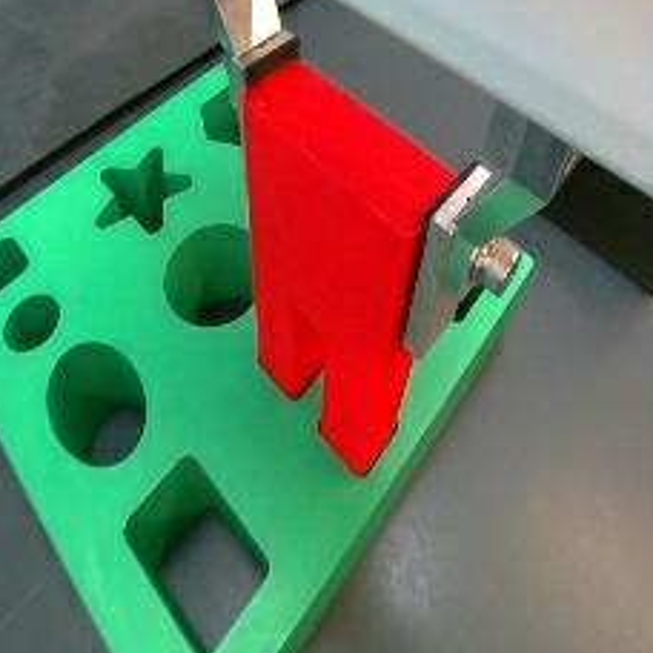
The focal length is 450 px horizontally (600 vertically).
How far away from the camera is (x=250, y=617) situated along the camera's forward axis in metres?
0.16

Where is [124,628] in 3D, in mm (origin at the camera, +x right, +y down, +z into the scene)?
(-72, 81, 156)

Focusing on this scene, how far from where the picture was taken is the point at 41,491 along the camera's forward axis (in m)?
0.18

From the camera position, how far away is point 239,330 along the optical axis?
214 mm

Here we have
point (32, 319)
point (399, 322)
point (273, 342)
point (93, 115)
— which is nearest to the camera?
point (399, 322)

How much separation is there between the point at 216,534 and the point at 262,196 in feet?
0.44

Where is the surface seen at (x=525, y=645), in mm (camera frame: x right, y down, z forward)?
(90, 108, 202)

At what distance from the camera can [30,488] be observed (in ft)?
0.58

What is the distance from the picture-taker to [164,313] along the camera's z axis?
0.714 feet

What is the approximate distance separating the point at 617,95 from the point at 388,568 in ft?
0.62

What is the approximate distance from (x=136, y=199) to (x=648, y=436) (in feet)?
1.03

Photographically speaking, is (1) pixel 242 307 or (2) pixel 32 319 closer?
(2) pixel 32 319

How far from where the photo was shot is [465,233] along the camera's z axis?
105 mm

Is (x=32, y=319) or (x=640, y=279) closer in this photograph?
(x=32, y=319)

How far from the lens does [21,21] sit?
1.027ft

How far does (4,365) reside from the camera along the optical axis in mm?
203

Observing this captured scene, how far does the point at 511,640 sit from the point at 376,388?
0.13 m

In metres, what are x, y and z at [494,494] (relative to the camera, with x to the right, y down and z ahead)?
(0.086, 0.065, 0.232)

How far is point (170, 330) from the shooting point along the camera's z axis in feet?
0.70

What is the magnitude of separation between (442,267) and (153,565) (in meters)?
0.17

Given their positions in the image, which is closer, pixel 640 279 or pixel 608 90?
pixel 608 90

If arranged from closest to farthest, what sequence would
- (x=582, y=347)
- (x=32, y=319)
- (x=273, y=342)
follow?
(x=273, y=342) < (x=32, y=319) < (x=582, y=347)
